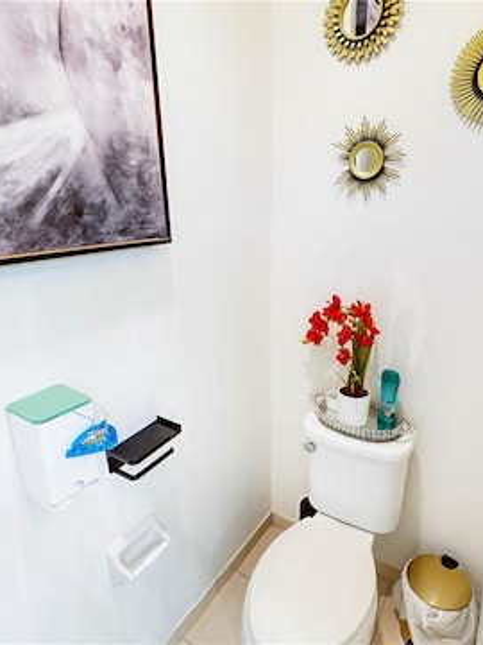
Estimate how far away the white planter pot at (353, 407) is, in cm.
131.0
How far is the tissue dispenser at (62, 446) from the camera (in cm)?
79.6
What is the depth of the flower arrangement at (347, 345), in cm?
126.2
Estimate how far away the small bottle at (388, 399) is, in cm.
130.5
